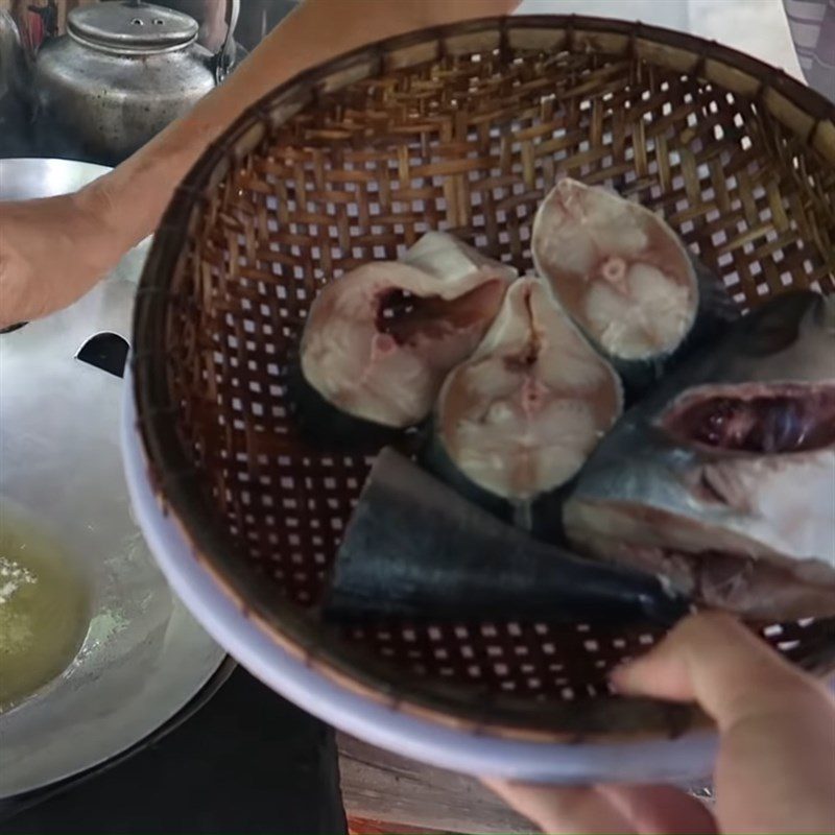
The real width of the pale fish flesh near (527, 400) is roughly 8 cm.
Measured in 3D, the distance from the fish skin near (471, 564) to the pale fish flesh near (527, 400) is 10 cm.
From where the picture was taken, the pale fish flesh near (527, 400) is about 75 cm away.
